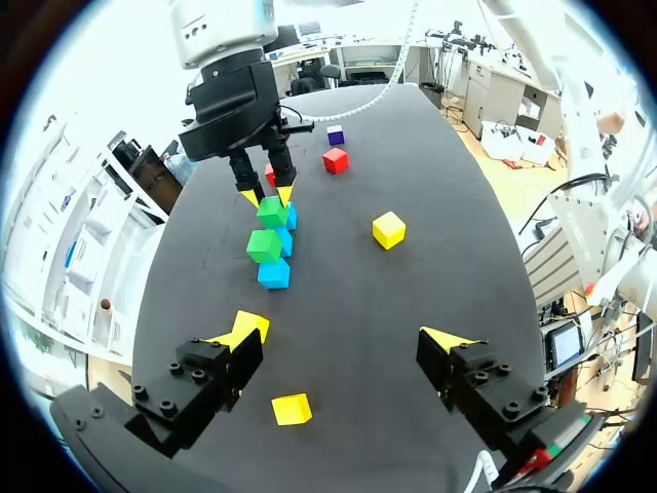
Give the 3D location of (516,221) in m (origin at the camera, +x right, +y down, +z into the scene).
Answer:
(1.155, -0.197, 1.041)

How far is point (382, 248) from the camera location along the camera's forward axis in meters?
0.278

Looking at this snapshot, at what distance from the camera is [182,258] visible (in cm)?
32.8

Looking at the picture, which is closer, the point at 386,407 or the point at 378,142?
the point at 386,407

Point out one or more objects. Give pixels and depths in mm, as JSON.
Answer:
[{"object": "yellow cube", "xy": [293, 410], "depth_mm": 170}]

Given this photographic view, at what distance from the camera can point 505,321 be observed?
199mm

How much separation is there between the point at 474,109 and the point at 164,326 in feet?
7.719

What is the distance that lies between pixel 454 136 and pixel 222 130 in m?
0.459

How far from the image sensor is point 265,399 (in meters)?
0.202

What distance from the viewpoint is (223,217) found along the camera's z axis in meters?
0.357

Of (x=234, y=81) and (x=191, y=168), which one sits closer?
(x=234, y=81)

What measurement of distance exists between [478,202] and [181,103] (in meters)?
3.098

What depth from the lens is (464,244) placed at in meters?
0.259

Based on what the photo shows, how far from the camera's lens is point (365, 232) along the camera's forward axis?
0.959 feet

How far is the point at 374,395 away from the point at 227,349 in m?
0.183

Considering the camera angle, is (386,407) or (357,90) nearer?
(386,407)

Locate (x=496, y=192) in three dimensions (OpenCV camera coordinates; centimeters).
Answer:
(109.9, -41.2, 117.5)

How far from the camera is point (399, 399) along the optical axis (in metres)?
0.186
